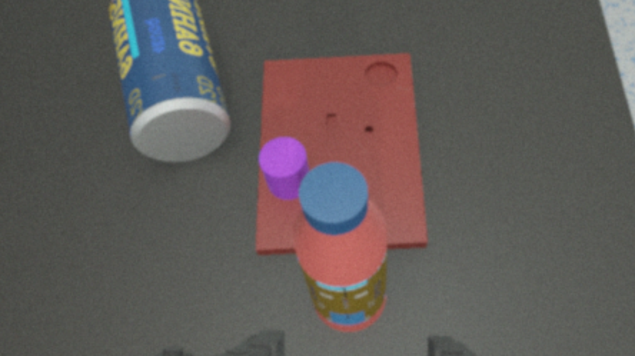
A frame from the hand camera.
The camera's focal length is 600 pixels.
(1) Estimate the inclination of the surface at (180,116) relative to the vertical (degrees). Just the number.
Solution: 1
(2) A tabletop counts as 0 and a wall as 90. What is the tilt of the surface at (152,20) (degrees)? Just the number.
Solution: 4
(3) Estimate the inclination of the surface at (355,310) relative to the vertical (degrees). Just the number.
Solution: 0
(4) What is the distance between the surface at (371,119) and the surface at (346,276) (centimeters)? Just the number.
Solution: 18
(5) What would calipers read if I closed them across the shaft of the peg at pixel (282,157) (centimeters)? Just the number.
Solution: 3
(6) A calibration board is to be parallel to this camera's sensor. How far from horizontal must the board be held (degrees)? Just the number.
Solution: 30
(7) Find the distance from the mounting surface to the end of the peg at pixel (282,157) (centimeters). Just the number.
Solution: 3
